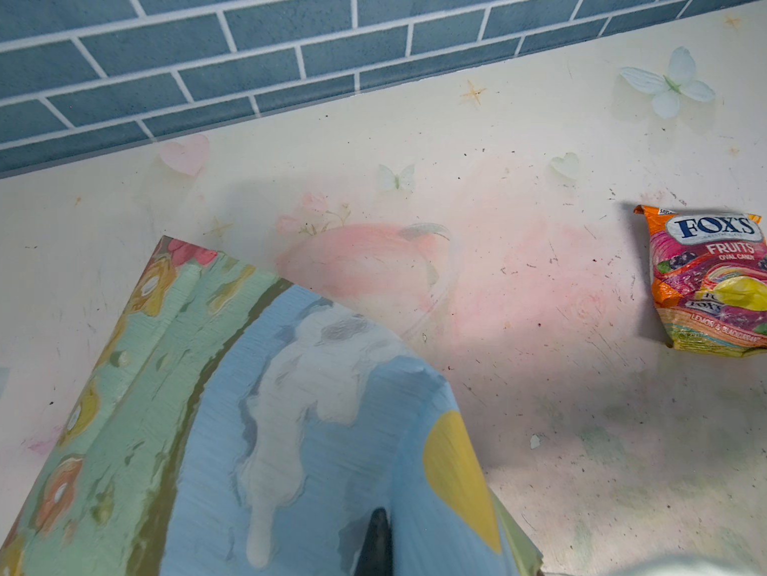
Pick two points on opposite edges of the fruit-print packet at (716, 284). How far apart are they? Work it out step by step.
Real size ≈ 13.6 cm
Edges: (702, 214), (731, 356)
Apparent size = √((731 - 702)² + (356 - 214)²) = 145 px
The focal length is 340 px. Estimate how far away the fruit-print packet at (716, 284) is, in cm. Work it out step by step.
Distance = focal length · real size / apparent size = 340 · 13.6 / 145 = 31.9 cm
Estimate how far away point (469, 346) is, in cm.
33.3
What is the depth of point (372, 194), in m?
0.367
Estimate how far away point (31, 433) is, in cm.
29.9
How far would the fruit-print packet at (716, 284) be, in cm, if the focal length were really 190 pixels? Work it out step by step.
Distance = focal length · real size / apparent size = 190 · 13.6 / 145 = 17.8 cm
